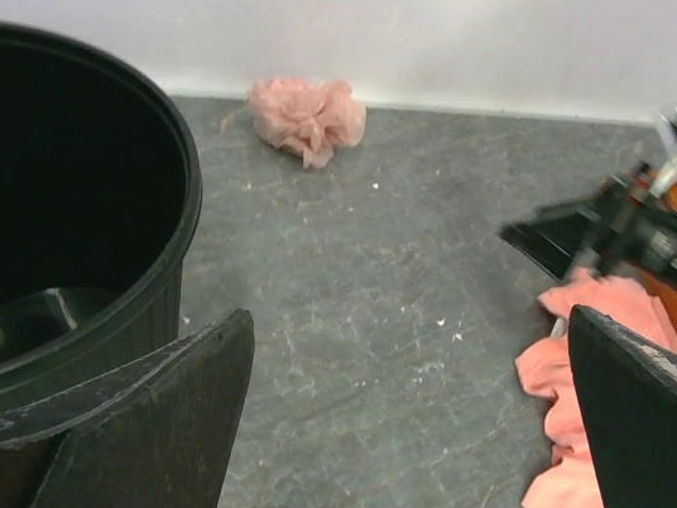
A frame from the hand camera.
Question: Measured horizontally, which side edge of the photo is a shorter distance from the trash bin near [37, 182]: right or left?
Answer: left

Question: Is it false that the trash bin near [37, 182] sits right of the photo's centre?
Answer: yes

